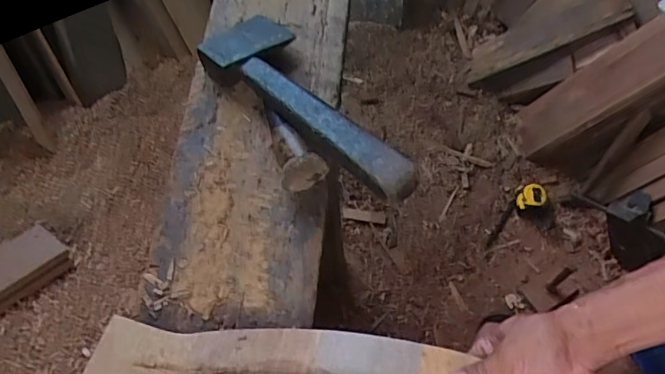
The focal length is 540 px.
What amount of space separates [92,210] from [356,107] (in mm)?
594

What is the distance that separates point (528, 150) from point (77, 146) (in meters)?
0.910

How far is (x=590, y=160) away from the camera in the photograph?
1201 mm

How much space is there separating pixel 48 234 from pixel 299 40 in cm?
45.7

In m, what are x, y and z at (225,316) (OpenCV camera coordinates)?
(-0.108, 0.130, 0.546)

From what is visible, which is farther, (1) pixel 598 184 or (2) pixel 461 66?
(2) pixel 461 66

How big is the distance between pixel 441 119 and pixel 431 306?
43.1 cm

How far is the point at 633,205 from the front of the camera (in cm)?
109.2

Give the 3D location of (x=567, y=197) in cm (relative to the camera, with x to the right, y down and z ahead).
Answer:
(52.1, 2.4, 119.8)

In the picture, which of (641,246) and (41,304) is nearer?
(41,304)

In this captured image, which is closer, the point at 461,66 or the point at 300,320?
the point at 300,320

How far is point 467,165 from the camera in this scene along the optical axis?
1225 mm

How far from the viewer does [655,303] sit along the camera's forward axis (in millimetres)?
438

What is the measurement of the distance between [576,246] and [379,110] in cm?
52.2

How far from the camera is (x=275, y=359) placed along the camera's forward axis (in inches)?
19.94

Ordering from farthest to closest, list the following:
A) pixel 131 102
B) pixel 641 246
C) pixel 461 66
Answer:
pixel 461 66 → pixel 641 246 → pixel 131 102

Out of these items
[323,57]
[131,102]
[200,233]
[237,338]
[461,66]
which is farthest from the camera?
[461,66]

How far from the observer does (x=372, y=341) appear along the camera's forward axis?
51.8 centimetres

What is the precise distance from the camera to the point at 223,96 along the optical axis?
25.35 inches

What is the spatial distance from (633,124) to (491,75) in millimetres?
324

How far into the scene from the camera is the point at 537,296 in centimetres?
112.7

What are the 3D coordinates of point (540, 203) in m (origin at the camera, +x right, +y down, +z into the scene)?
(0.462, 0.037, 1.198)

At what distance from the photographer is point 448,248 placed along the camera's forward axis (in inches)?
46.66
